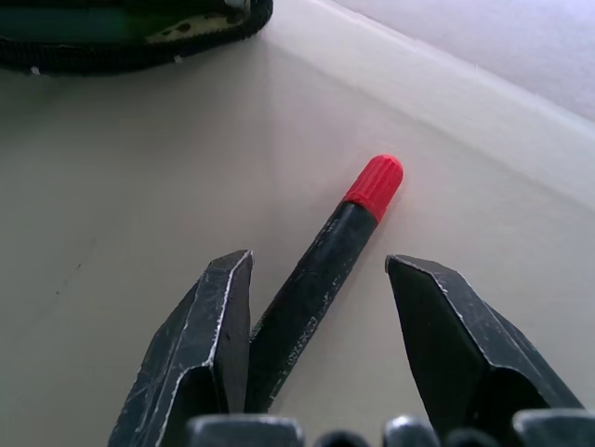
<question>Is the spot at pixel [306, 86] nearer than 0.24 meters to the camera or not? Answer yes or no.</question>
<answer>yes</answer>
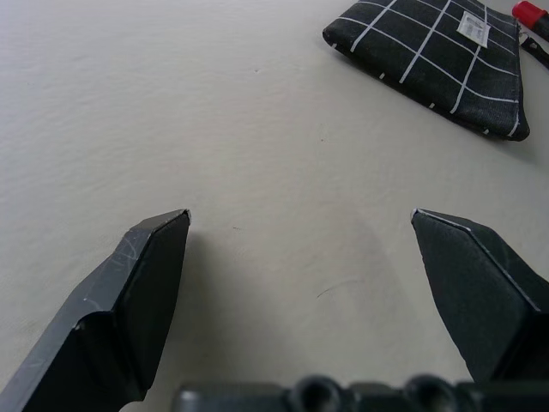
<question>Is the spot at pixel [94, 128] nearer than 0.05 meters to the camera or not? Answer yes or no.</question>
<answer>no</answer>
